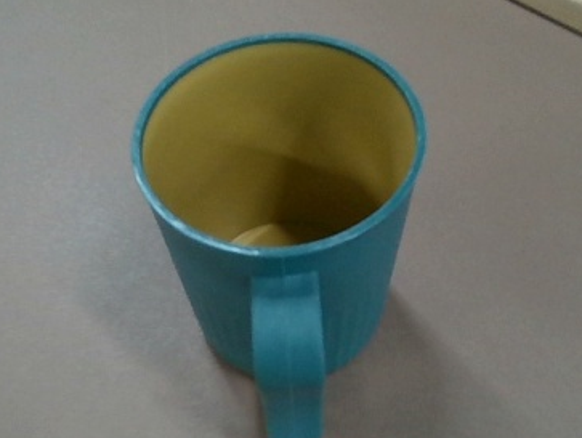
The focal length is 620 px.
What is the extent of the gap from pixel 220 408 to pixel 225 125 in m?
0.10

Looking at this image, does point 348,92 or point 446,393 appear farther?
point 446,393

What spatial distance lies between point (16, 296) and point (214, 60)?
140 mm

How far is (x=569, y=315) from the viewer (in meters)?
0.25

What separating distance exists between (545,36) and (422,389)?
21.7 centimetres

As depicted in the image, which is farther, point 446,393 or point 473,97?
point 473,97

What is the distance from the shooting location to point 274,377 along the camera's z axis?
0.15m

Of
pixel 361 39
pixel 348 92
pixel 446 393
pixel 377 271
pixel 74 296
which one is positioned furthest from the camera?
pixel 361 39

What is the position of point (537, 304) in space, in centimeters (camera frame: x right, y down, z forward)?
(9.9, 3.4, 25.0)

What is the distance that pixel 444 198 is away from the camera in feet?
0.93

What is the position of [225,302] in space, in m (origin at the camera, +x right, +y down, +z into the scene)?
(-0.019, 0.025, 0.180)

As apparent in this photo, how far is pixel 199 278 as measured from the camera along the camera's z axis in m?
0.18

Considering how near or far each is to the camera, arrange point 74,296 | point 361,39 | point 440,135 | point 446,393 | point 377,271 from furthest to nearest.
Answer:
point 361,39 → point 440,135 → point 74,296 → point 446,393 → point 377,271

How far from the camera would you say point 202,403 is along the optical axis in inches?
9.02

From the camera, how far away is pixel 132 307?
0.837 ft

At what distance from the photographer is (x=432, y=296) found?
0.25m

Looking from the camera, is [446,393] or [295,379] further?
[446,393]

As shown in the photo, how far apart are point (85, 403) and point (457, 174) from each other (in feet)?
0.62

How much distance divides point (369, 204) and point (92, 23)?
0.738 ft

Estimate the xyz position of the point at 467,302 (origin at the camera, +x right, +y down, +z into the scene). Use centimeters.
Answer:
(7.1, 3.4, 25.1)

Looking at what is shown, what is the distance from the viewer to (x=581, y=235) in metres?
0.27

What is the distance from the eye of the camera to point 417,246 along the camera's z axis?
0.27 metres

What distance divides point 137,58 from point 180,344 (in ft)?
0.58
